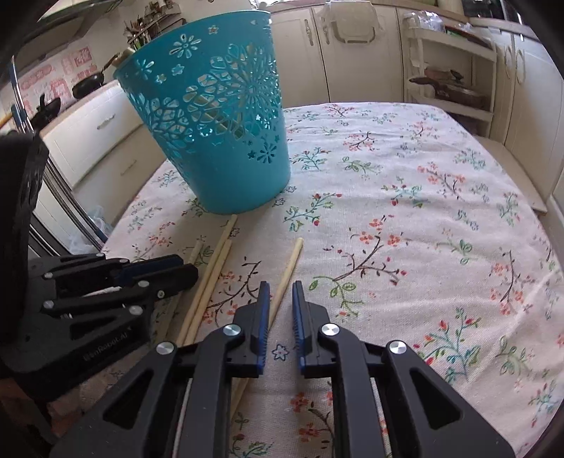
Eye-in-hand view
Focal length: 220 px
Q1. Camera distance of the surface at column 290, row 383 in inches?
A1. About 3.7 in.

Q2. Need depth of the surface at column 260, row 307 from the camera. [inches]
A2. Looks like 3.9 in.

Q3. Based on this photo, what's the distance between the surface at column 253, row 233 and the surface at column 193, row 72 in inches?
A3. Close to 5.0 in.

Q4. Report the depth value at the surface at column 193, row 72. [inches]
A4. Approximately 3.6 in.

